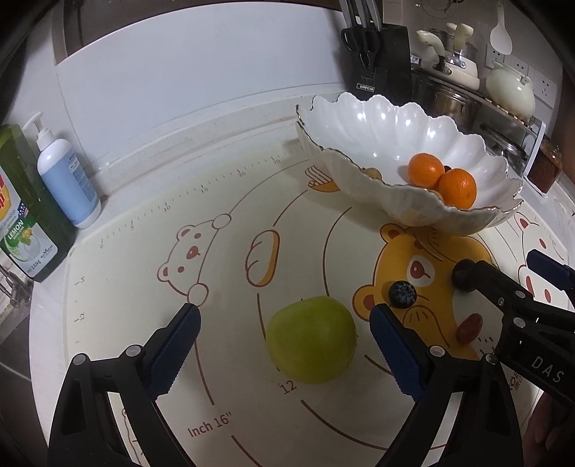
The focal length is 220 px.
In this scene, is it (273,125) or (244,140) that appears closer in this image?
(244,140)

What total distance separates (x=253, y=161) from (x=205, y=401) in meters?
0.27

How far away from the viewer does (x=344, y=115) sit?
0.895 feet

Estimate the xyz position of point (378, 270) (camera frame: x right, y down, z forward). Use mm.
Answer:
(74, 21, 163)

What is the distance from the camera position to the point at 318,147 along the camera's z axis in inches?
6.68

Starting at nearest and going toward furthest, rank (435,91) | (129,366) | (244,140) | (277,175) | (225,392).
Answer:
(129,366), (225,392), (277,175), (244,140), (435,91)

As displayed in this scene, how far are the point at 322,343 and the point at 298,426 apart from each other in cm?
6.4

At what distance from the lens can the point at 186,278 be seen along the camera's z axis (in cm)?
16.8

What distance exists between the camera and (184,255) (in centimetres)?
18.3

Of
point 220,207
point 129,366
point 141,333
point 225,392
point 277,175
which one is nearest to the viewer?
point 129,366

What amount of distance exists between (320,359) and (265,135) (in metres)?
0.34

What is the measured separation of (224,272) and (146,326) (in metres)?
0.08

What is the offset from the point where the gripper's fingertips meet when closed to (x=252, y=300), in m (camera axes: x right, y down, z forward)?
(-0.023, 0.005, 0.023)

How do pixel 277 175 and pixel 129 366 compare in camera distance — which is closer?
pixel 129 366

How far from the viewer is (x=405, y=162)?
25.4 centimetres

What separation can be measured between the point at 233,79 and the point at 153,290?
334 mm

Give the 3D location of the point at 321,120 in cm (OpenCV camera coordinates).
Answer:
(4.7, -16.1, 25.2)

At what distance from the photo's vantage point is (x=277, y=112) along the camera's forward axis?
35.7cm

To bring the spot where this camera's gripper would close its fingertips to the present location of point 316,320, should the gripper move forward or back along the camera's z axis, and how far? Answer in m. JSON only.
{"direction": "back", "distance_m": 0.034}

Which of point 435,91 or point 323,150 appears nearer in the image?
point 323,150

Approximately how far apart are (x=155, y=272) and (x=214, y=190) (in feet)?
0.38

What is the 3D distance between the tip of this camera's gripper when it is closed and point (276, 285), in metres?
0.03

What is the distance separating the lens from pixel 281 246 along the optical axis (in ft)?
0.60

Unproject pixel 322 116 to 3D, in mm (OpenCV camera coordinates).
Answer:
(49, -168, 253)

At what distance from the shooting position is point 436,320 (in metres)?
0.13

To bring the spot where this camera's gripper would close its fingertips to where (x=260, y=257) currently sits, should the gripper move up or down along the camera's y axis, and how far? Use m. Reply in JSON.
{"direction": "up", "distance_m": 0.024}

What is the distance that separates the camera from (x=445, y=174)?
0.578 ft
